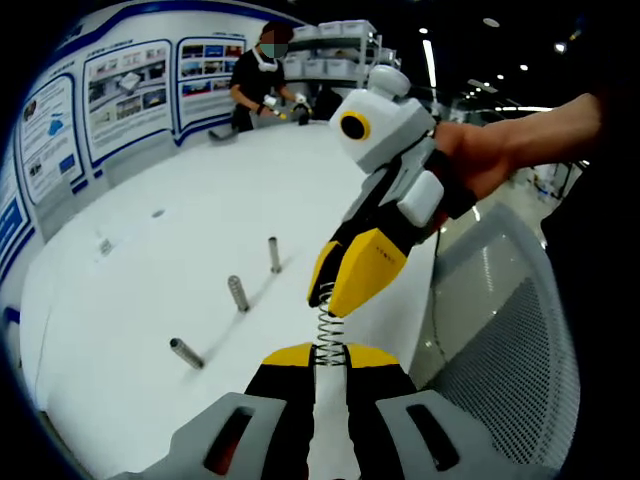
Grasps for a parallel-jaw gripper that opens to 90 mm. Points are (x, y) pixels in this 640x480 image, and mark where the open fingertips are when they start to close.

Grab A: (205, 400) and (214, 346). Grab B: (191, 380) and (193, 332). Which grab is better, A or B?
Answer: B

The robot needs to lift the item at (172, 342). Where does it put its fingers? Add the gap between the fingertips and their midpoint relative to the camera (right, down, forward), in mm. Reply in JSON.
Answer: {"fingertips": [[179, 368], [197, 342]], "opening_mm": 38, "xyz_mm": [-142, 116, 166]}

